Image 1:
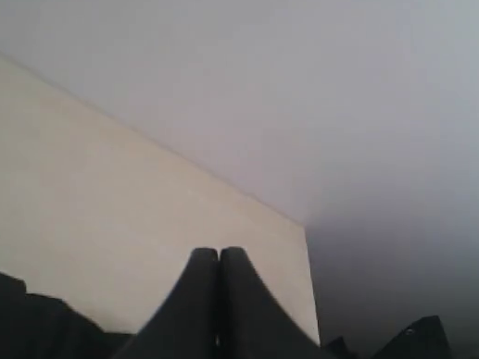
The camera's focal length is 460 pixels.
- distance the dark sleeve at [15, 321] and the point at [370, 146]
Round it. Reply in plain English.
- From the dark sleeve at [15, 321] to the point at [370, 146] it is 48 cm.
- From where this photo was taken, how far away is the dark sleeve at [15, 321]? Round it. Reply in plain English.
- The photo places the dark sleeve at [15, 321] at a depth of 31 cm.
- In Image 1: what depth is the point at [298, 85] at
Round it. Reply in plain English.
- The point at [298, 85] lies at roughly 56 cm from the camera.
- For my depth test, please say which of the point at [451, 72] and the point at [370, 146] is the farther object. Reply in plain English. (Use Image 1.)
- Of the pair the point at [451, 72] and the point at [370, 146], the one farther out is the point at [370, 146].
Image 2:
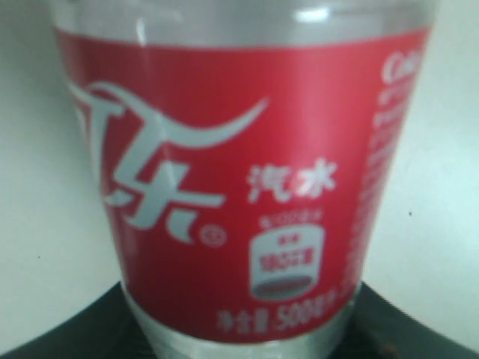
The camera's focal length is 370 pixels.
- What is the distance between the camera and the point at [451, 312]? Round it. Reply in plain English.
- The photo places the point at [451, 312] at a depth of 17 cm.
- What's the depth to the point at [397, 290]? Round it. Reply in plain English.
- The point at [397, 290] is at a depth of 16 cm.
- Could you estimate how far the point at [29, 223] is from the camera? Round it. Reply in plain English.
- Seen from the camera, the point at [29, 223] lies at a depth of 14 cm.
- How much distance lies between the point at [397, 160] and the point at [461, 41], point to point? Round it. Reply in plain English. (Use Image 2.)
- Between the point at [397, 160] and the point at [461, 41], the distance is 4 cm.
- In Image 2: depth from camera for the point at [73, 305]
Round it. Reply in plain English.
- The camera is separated from the point at [73, 305] by 17 cm.
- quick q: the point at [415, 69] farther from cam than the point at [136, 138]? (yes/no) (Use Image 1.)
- no
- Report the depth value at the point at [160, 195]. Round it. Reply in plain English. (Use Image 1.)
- From where the picture was taken, the point at [160, 195] is about 59 cm away.
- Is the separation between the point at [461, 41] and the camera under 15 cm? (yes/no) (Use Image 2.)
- yes
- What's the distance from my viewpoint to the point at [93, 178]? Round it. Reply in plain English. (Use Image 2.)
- Looking through the camera, the point at [93, 178] is about 12 cm away.
